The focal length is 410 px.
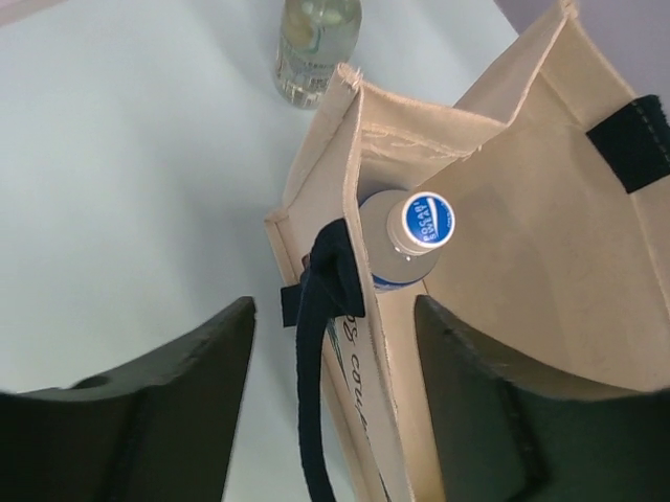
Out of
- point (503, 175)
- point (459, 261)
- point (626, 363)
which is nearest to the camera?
point (626, 363)

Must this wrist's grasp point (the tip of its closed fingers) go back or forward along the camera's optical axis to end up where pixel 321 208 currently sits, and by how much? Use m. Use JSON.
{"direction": "forward", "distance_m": 0.064}

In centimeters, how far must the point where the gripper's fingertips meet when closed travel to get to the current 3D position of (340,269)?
1.3

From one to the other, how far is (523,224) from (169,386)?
0.857 ft

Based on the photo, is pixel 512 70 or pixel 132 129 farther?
pixel 132 129

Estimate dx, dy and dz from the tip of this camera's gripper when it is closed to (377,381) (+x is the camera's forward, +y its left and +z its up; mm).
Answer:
(10, -17, -32)

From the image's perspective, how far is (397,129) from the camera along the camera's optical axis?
18.0cm

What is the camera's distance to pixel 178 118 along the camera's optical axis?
393 millimetres

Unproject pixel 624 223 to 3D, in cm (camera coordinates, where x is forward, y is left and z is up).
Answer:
(21.5, -15.2, 1.6)

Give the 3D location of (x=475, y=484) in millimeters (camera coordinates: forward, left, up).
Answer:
(86, -29, -49)

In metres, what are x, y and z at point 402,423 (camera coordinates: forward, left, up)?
(0.394, -0.062, -0.163)

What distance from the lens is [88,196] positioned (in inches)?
14.42

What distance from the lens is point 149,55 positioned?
396 millimetres

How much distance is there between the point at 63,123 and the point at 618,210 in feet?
1.444

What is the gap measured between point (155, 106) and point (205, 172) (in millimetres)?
80

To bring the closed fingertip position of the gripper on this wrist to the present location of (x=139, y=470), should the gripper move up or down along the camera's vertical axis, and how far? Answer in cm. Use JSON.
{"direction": "down", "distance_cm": 1.8}

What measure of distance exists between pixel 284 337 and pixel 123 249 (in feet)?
0.545

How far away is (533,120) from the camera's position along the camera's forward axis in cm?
22.6

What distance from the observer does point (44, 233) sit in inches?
13.96

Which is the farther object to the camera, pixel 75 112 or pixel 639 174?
pixel 75 112

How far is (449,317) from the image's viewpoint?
0.119m

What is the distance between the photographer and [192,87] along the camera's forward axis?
1.312ft

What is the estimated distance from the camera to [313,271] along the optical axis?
0.162m

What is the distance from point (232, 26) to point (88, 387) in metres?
0.437

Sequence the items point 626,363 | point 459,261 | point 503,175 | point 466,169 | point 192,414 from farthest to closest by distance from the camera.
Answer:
point 459,261 → point 466,169 → point 503,175 → point 626,363 → point 192,414

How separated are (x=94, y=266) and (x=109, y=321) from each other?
0.167 feet

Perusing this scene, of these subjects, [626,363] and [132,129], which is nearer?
[626,363]
